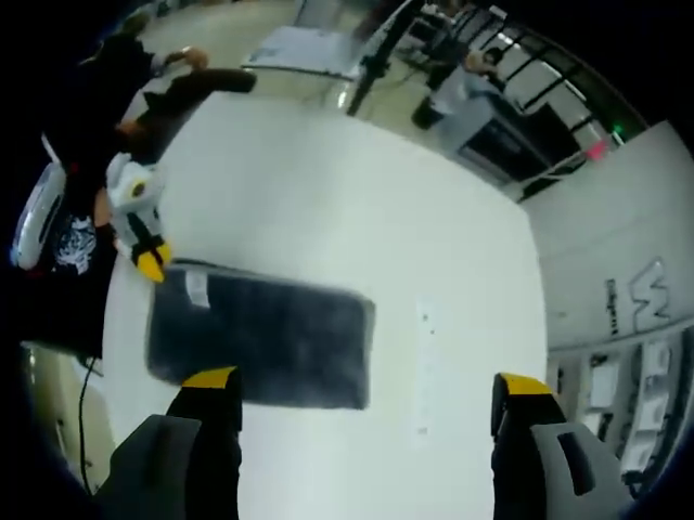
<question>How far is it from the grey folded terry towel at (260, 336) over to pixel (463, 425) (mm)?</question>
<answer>around 465 mm</answer>
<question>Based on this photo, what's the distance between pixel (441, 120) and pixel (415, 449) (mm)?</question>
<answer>around 2655 mm</answer>
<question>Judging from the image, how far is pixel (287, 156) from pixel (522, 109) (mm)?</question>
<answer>around 3285 mm</answer>
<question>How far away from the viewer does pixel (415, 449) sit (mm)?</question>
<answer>around 340 mm</answer>
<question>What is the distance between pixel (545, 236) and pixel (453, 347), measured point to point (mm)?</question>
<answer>around 2471 mm</answer>
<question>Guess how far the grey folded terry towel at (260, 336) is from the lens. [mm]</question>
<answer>around 282 mm</answer>
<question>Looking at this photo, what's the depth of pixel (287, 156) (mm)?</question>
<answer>around 410 mm</answer>
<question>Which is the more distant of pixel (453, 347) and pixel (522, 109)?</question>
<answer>pixel (522, 109)</answer>
